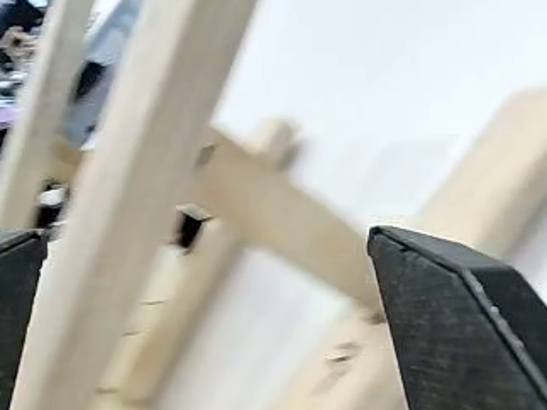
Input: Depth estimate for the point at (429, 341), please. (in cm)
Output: Maybe 8.2 cm.
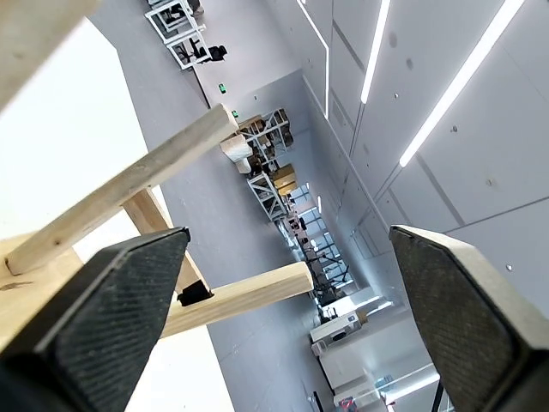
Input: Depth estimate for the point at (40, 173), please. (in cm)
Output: Maybe 30.5 cm.
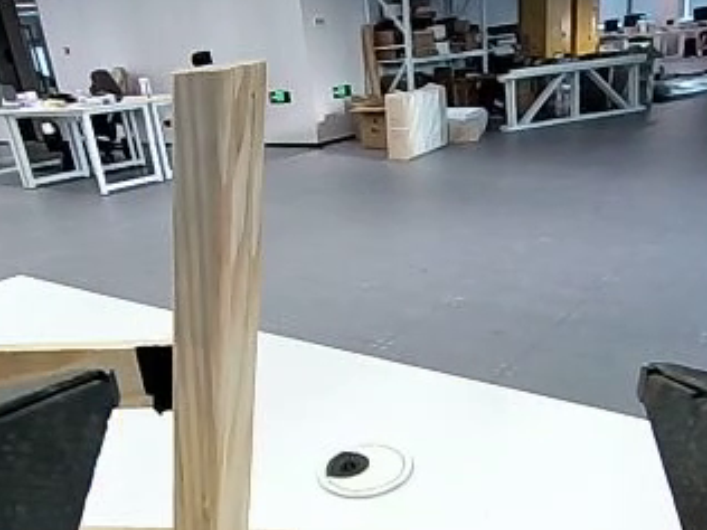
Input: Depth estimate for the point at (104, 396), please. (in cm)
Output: Maybe 9.6 cm.
